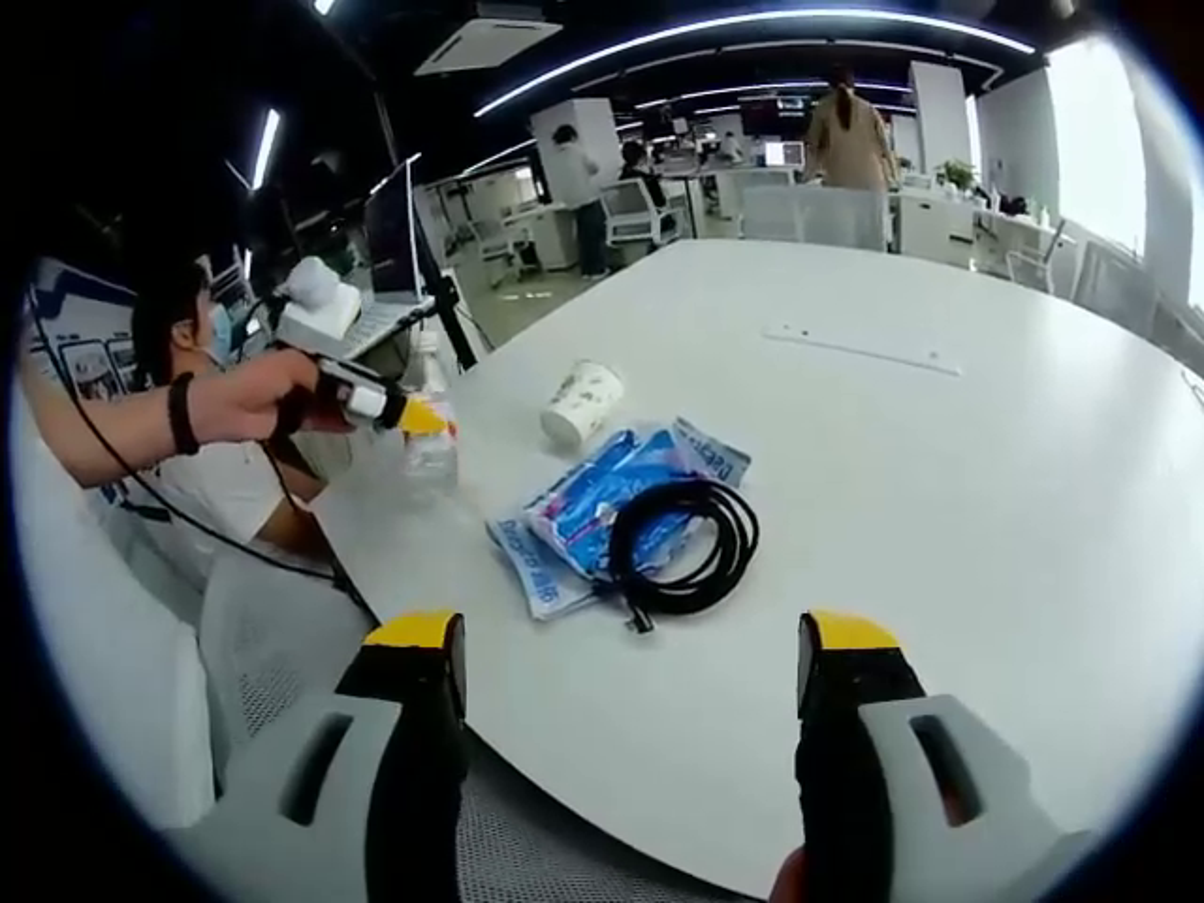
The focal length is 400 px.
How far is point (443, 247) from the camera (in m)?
4.676
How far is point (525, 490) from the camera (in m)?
0.393
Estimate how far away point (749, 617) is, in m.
0.243
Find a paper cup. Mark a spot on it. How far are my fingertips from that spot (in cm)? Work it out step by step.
Where the fingertips would meet: pixel (652, 602), depth ≈ 12.8 cm
Paper cup: pixel (587, 396), depth ≈ 40.9 cm
Forward = object depth - fingertip depth = 40.9 - 12.8 = 28.1 cm
Right of the fingertips ≈ -4.4 cm
Down from the fingertips ≈ -10.1 cm
Total distance = √(forward² + right² + down²) = √(28.1² + (-4.4)² + (-10.1)²) = 30.2 cm
